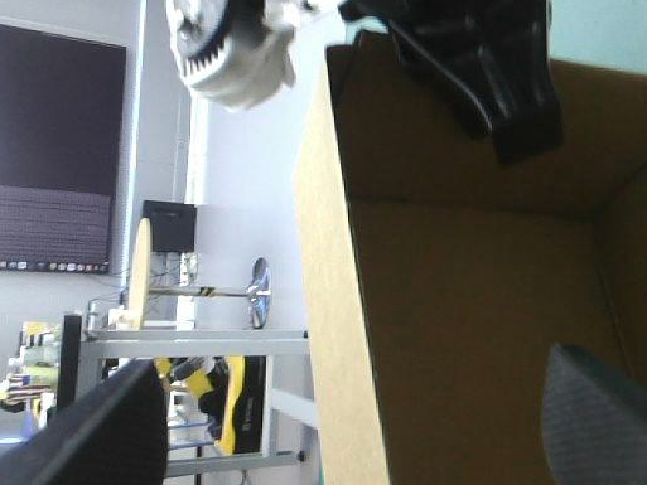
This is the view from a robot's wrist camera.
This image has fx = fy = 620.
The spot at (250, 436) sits three hundred thirty-seven centimetres from the camera.
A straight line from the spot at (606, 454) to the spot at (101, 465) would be seven centimetres long.
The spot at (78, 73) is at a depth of five hundred forty-one centimetres.
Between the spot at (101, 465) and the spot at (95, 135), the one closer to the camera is the spot at (101, 465).
